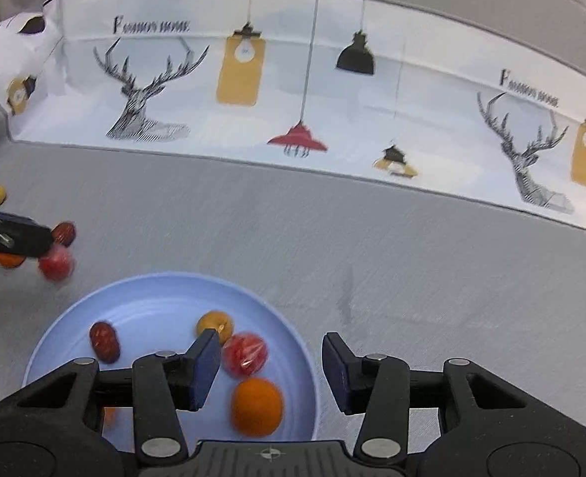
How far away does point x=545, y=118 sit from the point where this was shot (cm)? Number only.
51.1

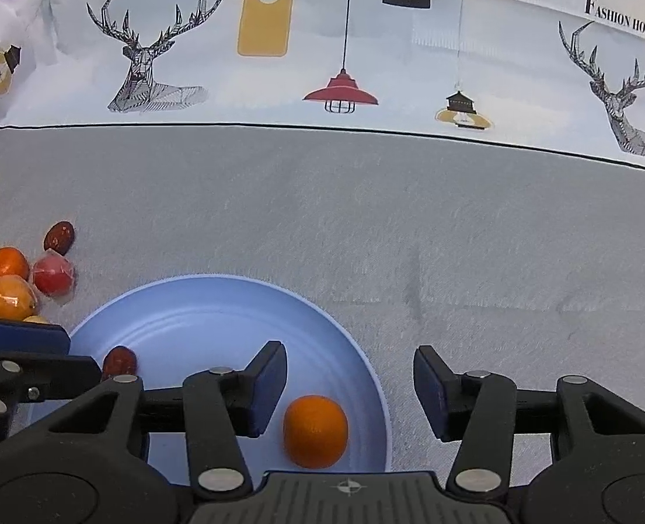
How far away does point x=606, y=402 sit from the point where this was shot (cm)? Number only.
7.4

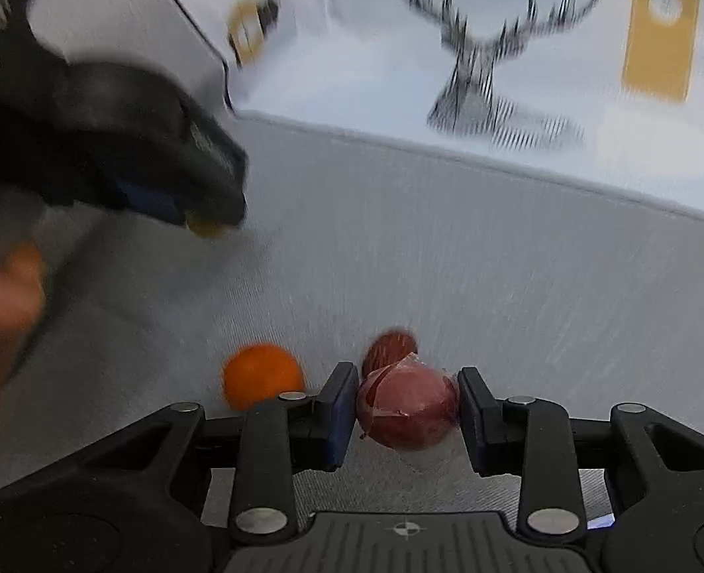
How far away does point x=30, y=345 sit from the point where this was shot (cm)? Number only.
26.3

